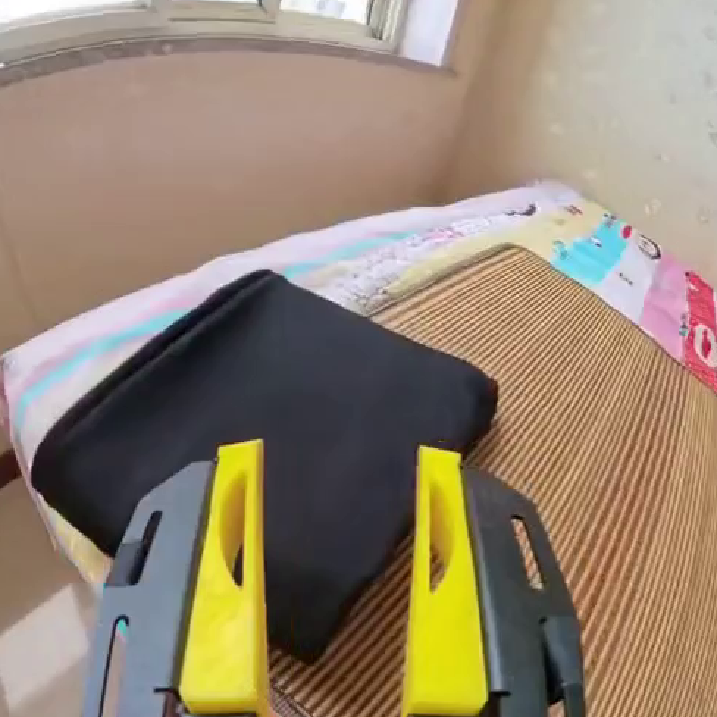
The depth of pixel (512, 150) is 156.7 cm.
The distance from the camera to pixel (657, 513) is 41.8 cm.
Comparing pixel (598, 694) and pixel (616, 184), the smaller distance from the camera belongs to pixel (598, 694).
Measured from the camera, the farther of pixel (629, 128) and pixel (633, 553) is pixel (629, 128).
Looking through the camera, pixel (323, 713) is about 21.4 cm away.
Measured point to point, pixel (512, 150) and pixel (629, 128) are 47.8 cm apart.
